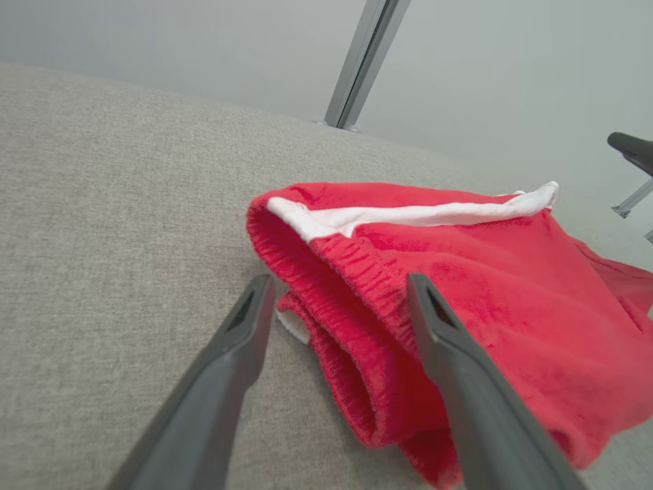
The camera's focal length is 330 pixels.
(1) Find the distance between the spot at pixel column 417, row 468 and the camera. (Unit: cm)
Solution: 11.0 cm or so.
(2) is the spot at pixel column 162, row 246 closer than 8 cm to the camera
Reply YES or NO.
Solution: NO
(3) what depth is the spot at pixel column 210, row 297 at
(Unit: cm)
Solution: The depth is 14.1 cm.
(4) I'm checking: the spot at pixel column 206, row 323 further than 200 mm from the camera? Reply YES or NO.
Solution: NO
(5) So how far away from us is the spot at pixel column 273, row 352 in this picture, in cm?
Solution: That's 13.3 cm.
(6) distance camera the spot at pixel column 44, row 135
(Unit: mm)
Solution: I'd say 176 mm.
